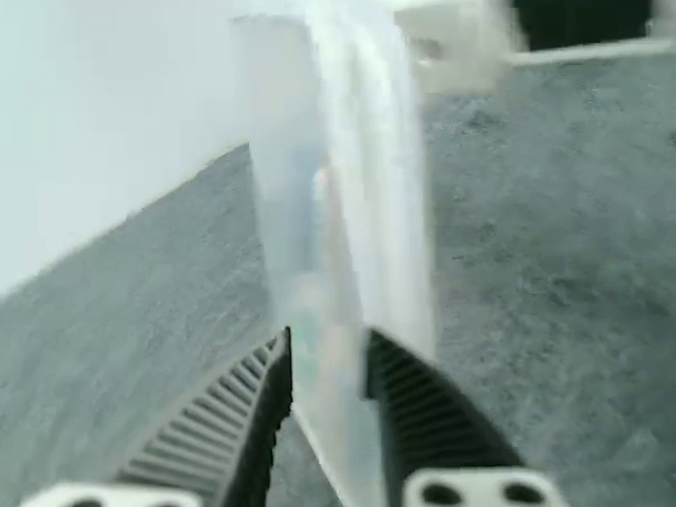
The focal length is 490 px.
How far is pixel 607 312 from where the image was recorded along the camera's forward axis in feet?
0.825

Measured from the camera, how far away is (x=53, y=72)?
0.382 metres

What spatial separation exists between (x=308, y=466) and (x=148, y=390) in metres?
0.129

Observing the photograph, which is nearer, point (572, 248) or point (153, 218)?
point (572, 248)

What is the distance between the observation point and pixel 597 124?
0.367 metres

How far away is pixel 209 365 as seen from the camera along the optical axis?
308 mm

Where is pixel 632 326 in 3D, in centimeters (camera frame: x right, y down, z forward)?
(14.4, 3.6, 24.3)

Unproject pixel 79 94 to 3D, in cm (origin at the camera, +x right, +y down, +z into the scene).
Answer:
(-20.8, -12.7, 40.0)

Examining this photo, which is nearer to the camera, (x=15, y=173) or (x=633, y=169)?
(x=633, y=169)

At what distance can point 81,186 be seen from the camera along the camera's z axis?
1.398ft

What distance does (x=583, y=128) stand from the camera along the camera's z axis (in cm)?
36.8

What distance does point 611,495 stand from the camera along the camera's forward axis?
200 mm

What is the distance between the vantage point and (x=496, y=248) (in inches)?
11.77

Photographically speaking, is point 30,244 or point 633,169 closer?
point 633,169

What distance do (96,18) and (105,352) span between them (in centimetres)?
25.8

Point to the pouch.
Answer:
(337, 243)

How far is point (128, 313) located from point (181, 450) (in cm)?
31.8
